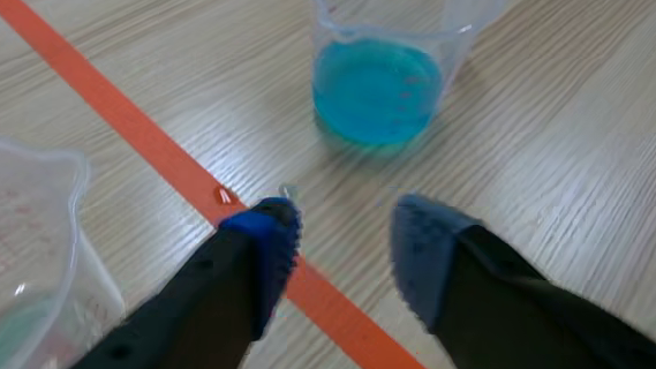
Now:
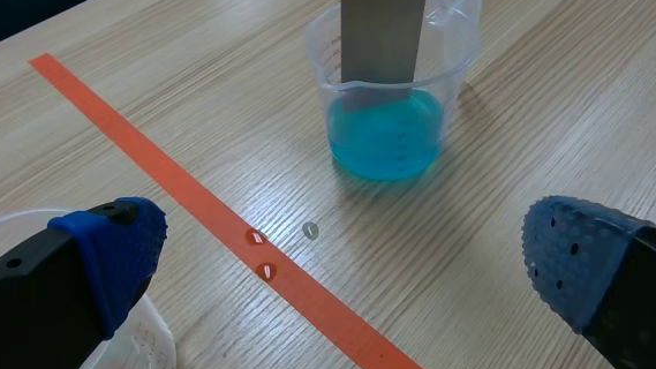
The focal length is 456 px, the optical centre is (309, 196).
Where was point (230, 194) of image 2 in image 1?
[196, 144]
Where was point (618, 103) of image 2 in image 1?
[609, 85]
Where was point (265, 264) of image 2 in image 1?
hidden
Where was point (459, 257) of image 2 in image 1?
hidden
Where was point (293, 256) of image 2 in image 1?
hidden
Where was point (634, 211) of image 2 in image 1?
[623, 198]
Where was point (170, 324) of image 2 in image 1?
[122, 290]
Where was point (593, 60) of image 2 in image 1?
[586, 39]
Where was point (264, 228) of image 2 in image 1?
[235, 187]
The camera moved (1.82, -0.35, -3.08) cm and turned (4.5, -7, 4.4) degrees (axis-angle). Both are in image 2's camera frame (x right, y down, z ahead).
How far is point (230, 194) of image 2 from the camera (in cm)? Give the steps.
Match in image 1: (196, 144)
Lens distortion: small
Without the rotation = (196, 144) rotated by (-4.5, 7, -4.4) degrees = (252, 187)
Parallax in x = 252 - 230 = 22 px
Pixels from centre = 252 - 309 = -57 px
Depth = (focal length · move right - pixels from centre · move ahead) / parallax = (456 · 1.82 - (-57) · (-3.08)) / 22 = (829.92 - 175.56) / 22 = 654.36 / 22 = 29.7 cm
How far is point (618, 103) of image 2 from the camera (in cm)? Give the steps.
Match in image 1: (609, 85)
Lens distortion: small
Without the rotation = (609, 85) rotated by (-4.5, 7, -4.4) degrees = (680, 87)
Parallax in x = 680 - 618 = 62 px
Pixels from centre = 680 - 309 = 371 px
Depth = (focal length · move right - pixels from centre · move ahead) / parallax = (456 · 1.82 - 371 · (-3.08)) / 62 = (829.92 - (-1142.68)) / 62 = 1972.6 / 62 = 31.8 cm
